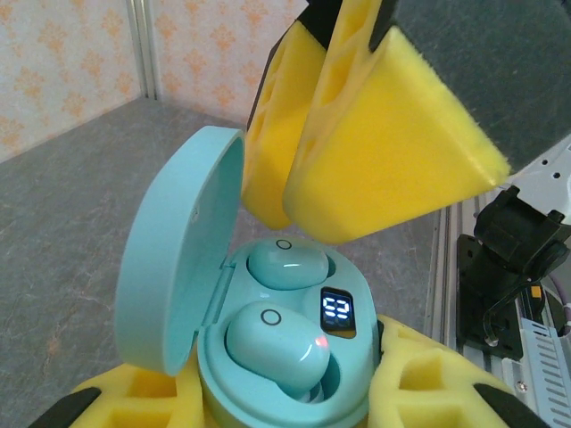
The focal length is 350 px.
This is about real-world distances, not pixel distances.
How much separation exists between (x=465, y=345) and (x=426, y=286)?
0.086m

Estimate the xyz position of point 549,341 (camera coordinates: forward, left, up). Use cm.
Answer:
(41.9, -32.3, -15.3)

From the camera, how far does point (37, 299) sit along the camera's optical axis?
1.294 ft

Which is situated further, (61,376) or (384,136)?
(61,376)

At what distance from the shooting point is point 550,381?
14.95 inches

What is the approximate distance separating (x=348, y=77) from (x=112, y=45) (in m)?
0.845

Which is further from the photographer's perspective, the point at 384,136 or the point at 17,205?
the point at 17,205

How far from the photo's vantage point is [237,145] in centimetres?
8.3

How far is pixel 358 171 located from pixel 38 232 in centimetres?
53.4

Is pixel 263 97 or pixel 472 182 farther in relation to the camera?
pixel 263 97

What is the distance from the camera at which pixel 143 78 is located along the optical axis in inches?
33.07

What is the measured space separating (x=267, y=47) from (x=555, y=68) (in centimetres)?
73.3

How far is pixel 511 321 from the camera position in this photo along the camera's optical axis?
0.427 meters

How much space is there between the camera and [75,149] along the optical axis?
0.639 m

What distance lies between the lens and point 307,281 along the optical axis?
0.286 feet

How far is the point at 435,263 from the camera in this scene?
50.4 cm

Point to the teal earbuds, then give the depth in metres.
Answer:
[277,349], 0.065 metres

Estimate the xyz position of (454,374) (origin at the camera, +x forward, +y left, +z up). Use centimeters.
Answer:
(6.4, -3.2, -2.9)
